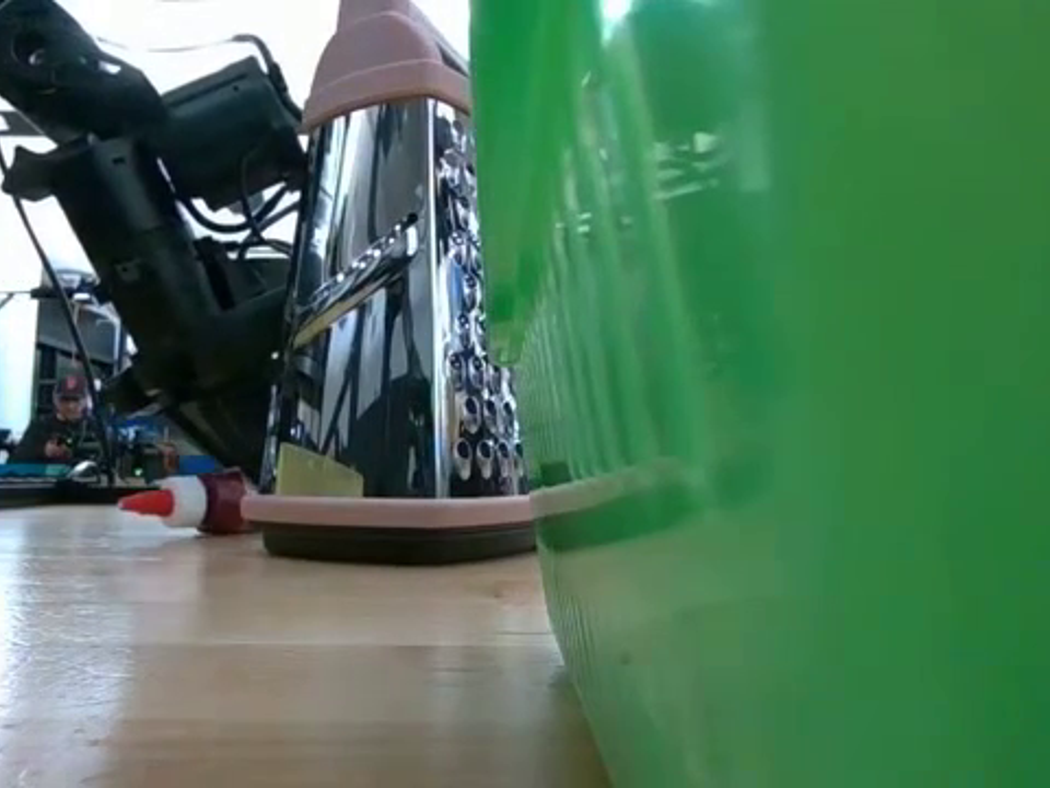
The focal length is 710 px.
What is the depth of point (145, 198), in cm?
36.8
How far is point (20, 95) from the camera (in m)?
0.36
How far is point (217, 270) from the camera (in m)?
0.40
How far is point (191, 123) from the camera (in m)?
0.36
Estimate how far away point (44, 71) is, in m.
0.35
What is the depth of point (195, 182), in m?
0.38
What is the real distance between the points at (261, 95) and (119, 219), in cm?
9.6
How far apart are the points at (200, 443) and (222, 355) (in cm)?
10.8
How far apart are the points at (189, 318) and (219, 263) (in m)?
0.04
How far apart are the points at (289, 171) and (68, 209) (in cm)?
11.3
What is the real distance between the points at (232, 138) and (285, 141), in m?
0.03
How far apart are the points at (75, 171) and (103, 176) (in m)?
0.01
